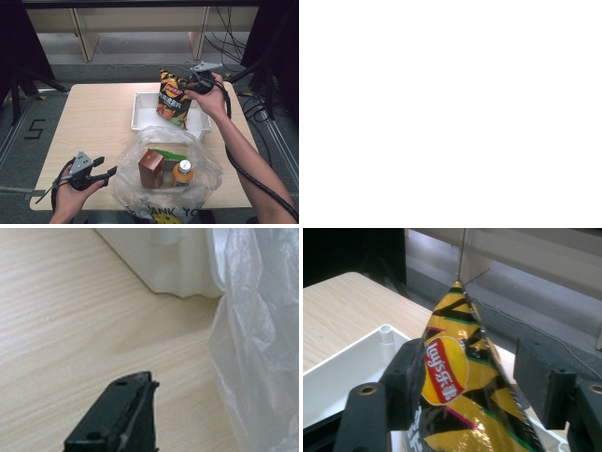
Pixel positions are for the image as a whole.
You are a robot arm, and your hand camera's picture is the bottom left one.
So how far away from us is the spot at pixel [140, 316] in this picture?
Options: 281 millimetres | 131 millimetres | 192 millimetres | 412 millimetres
281 millimetres
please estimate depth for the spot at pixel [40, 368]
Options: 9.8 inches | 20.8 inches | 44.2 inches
9.8 inches
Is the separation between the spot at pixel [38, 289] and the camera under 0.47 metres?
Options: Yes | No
Yes
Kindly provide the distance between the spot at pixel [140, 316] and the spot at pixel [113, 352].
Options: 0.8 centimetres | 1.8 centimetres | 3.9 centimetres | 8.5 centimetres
3.9 centimetres
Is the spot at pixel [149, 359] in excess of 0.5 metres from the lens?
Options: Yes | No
No
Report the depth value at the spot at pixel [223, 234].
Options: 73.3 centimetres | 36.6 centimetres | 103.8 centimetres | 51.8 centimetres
36.6 centimetres
